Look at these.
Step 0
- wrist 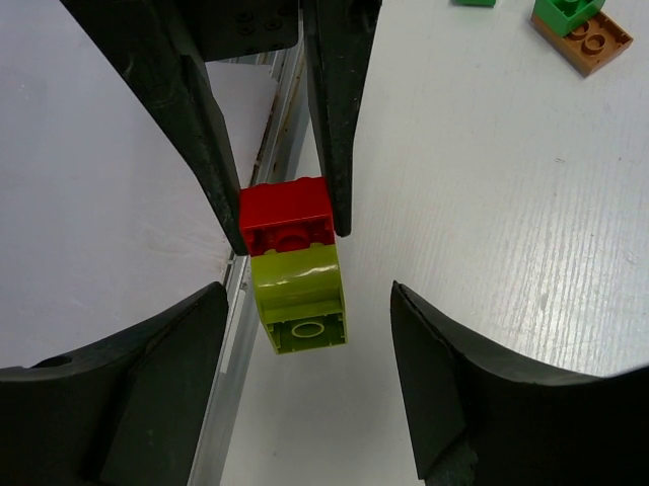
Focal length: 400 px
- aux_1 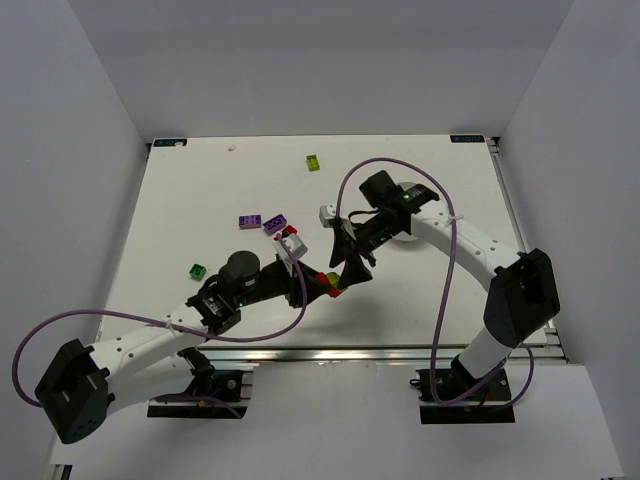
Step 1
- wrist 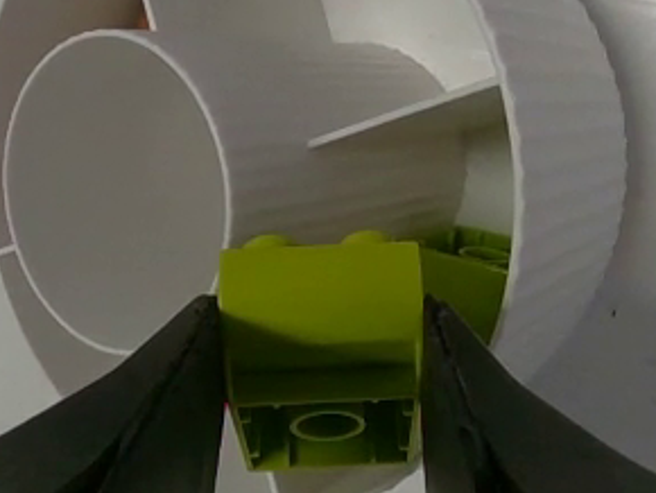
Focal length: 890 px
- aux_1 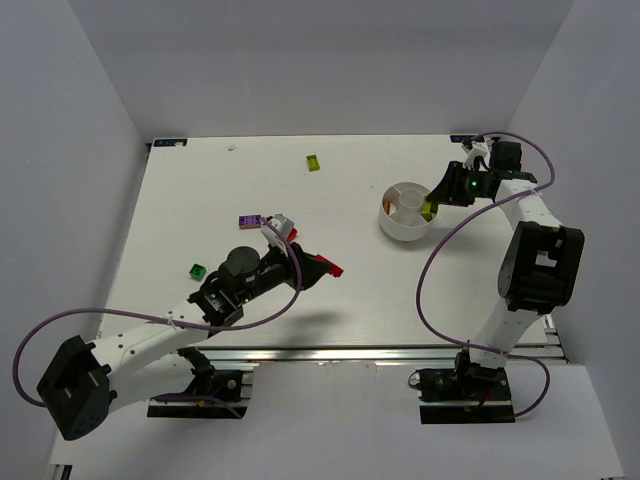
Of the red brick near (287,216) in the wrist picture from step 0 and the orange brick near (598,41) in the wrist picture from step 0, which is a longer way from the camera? the orange brick
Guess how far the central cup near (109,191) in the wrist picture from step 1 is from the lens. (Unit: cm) 20.2 centimetres
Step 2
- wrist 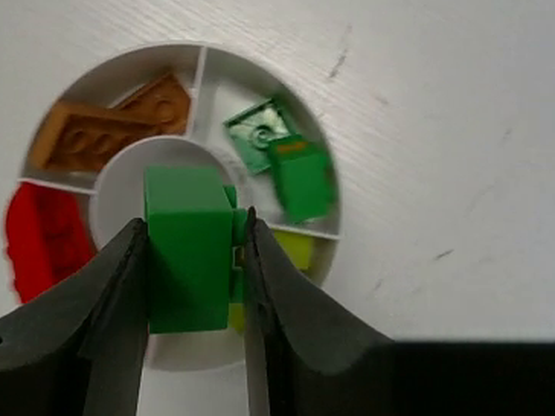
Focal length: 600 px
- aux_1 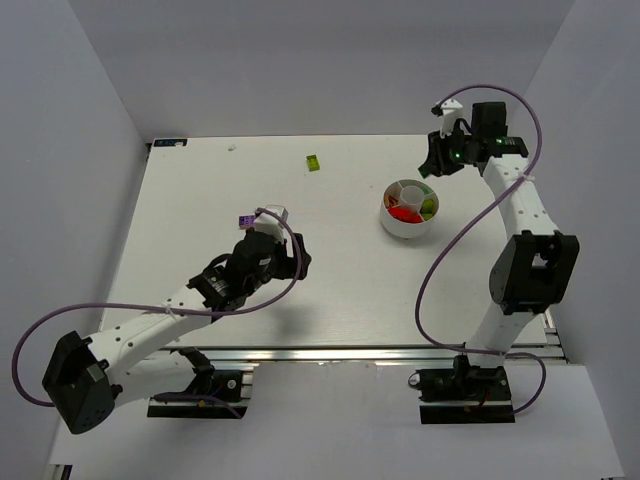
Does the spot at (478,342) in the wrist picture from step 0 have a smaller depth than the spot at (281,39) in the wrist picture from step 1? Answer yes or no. yes
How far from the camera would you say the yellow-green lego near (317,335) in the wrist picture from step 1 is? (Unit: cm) 13.9 centimetres
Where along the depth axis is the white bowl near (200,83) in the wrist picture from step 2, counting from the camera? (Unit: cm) 25.9 centimetres
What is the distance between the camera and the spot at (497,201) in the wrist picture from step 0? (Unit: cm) 29.5 centimetres
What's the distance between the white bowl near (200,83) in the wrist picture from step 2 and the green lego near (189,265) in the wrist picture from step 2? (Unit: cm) 14.1 centimetres
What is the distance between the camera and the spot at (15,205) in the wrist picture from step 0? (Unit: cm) 45.6 centimetres
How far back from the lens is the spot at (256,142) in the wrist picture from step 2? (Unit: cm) 30.0 centimetres
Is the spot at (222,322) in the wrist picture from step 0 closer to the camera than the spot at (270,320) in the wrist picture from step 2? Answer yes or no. no
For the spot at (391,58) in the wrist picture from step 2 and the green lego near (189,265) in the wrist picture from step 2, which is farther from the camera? the spot at (391,58) in the wrist picture from step 2
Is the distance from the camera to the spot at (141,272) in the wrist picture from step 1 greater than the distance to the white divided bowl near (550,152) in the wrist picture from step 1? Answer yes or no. yes
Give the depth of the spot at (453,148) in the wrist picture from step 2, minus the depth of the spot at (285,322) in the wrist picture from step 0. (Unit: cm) 19.9 centimetres
